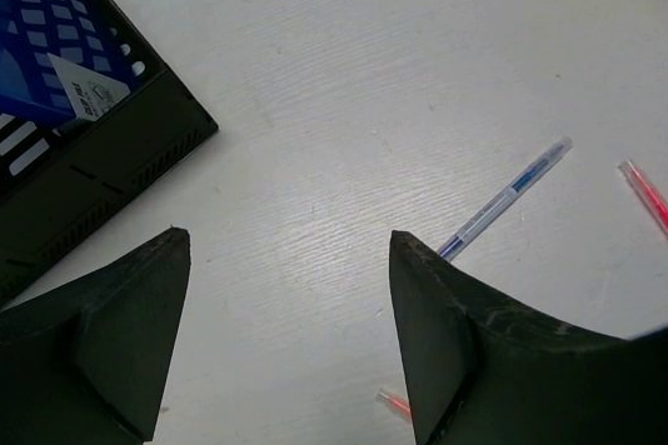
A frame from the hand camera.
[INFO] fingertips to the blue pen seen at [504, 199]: 22.3 cm
